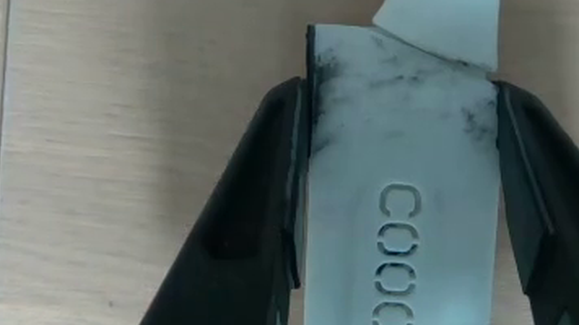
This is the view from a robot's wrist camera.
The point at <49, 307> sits 152 millimetres from the camera.
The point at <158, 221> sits 147 millimetres from the camera.
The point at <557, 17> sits 130 millimetres from the camera.
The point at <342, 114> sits 123 millimetres from the camera.
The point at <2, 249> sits 153 millimetres from the camera.
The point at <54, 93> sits 148 millimetres from the camera.
